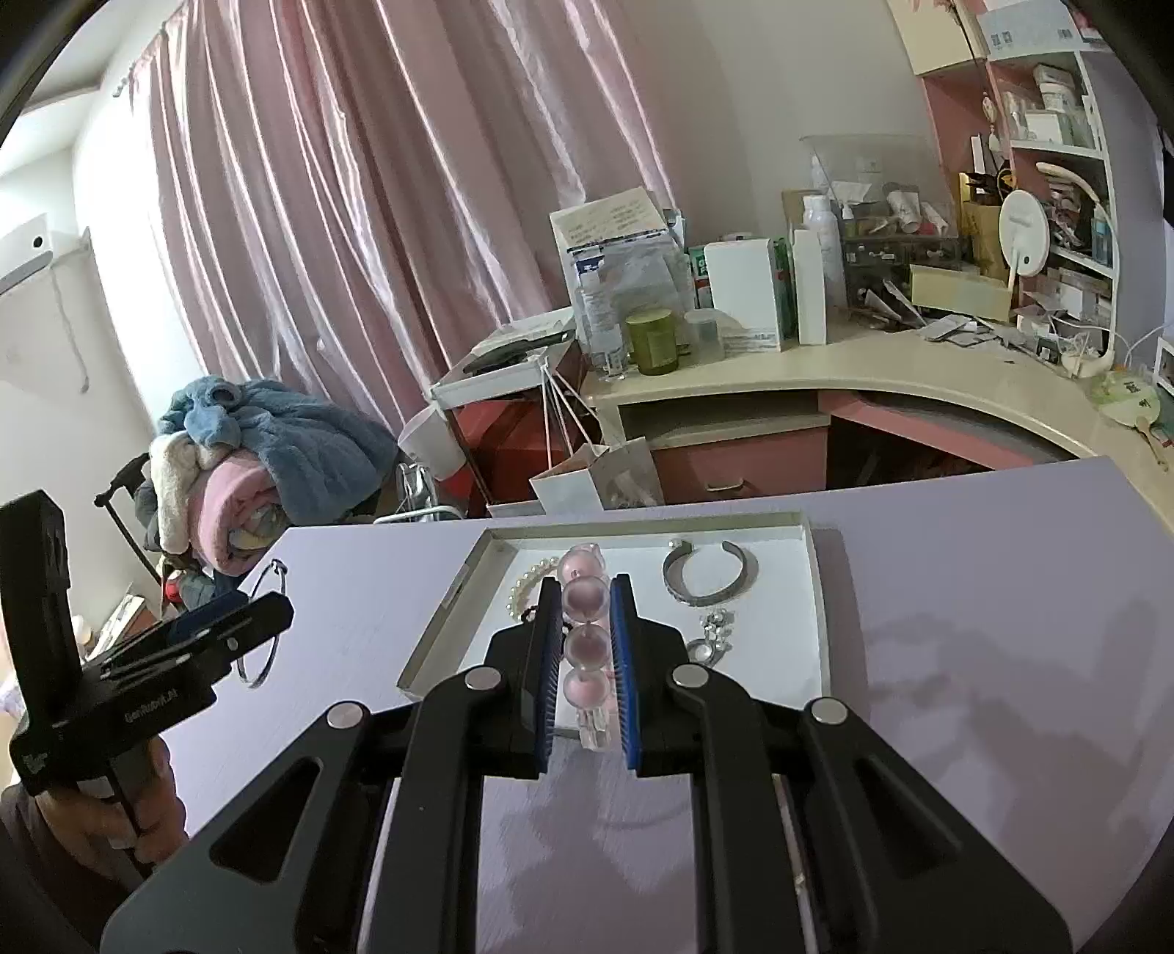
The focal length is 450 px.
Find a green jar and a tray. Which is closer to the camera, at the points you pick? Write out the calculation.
Green jar: at (650, 329), depth ≈ 67.7 cm
Tray: at (776, 657), depth ≈ 26.5 cm
Depths: 26.5 < 67.7
Closer: tray
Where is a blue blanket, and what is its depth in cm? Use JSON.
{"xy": [328, 459], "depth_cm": 102.4}
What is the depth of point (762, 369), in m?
0.66
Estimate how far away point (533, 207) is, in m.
0.89
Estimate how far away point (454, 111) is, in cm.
71.4
